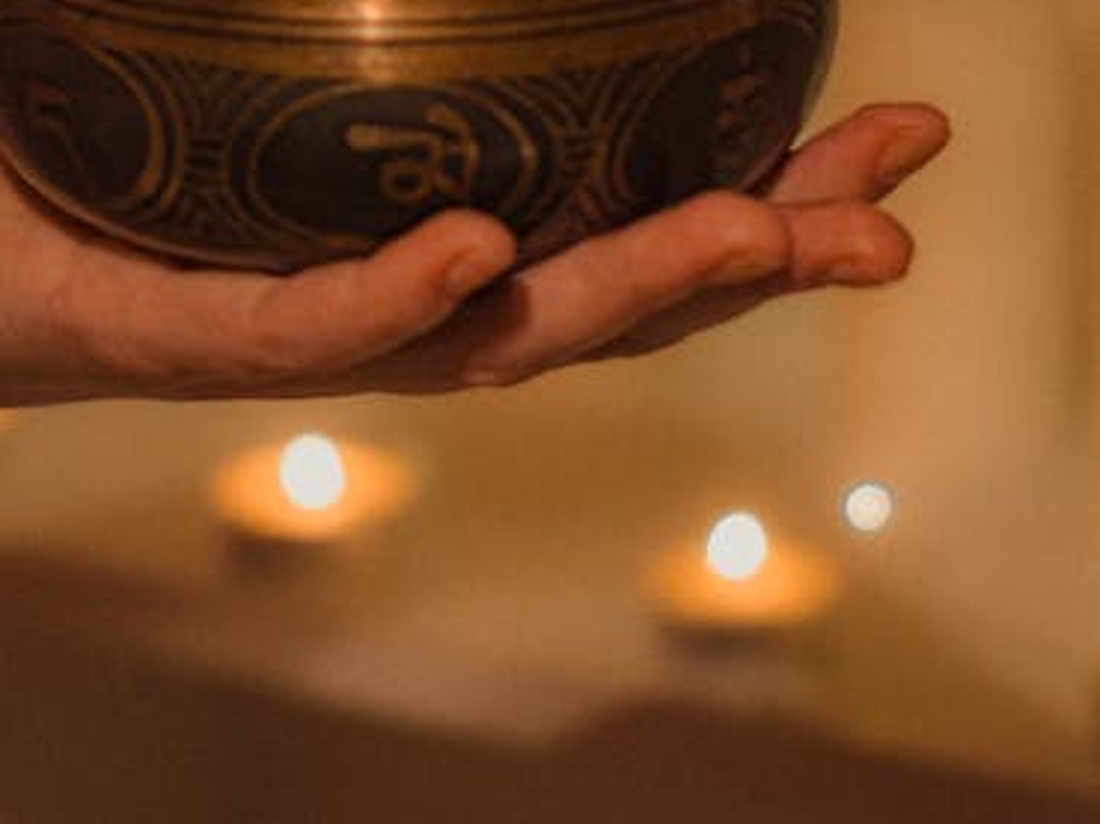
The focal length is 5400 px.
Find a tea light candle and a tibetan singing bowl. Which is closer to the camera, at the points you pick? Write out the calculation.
Tea light candle: at (310, 492), depth ≈ 114.1 cm
Tibetan singing bowl: at (387, 7), depth ≈ 69.7 cm
Depths: 69.7 < 114.1
Closer: tibetan singing bowl
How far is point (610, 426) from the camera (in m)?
1.19
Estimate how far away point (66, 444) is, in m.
1.17
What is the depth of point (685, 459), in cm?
116.7
